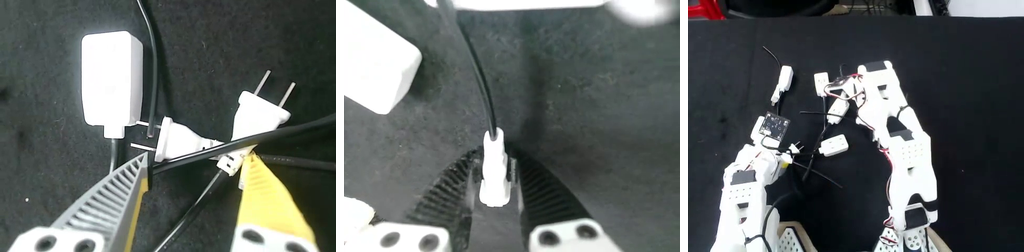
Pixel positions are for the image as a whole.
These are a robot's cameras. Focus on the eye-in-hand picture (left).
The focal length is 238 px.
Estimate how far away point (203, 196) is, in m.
0.130
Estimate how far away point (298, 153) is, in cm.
11.8
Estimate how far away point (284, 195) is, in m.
0.092
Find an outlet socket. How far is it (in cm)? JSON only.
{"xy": [112, 79], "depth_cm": 12.7}
